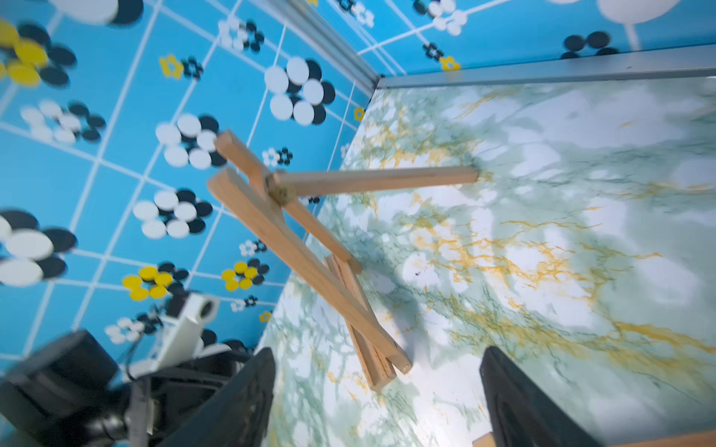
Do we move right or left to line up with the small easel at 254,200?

With the gripper as reference, the small easel at 254,200 sits to the left.

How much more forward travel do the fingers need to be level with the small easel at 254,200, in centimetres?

Looking down the gripper's axis, the fingertips are behind the small easel at 254,200 by 8.3 centimetres.

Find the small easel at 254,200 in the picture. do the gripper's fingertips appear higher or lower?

The gripper's fingertips are lower in the picture.

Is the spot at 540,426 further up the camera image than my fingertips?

No.

